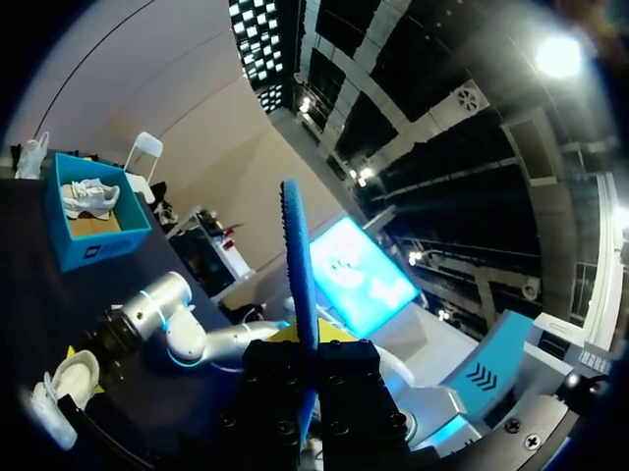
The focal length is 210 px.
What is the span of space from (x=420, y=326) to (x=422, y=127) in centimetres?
459.2

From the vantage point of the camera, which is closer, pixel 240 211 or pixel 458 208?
pixel 240 211

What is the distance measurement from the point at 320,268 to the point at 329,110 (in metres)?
6.679

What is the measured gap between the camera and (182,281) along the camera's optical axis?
42.6cm

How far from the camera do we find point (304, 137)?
305.62 inches

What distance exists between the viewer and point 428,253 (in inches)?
267.31

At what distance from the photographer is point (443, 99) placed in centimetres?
311.4

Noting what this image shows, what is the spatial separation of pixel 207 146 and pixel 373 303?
97.59 inches

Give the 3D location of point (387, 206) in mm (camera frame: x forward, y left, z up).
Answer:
(7283, -2770, 1247)

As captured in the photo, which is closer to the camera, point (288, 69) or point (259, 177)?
point (259, 177)

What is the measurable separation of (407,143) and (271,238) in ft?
15.900

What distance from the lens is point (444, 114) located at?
11.056 ft

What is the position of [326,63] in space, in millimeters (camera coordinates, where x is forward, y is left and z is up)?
(4744, -441, 5545)

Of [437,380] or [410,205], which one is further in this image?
[410,205]

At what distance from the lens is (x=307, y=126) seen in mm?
7686

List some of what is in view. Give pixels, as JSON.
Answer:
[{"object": "insole", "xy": [298, 276]}, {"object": "shoe", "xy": [76, 376]}]

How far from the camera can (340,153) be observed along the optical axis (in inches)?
298.09

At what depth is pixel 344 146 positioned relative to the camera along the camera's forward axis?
7124 millimetres
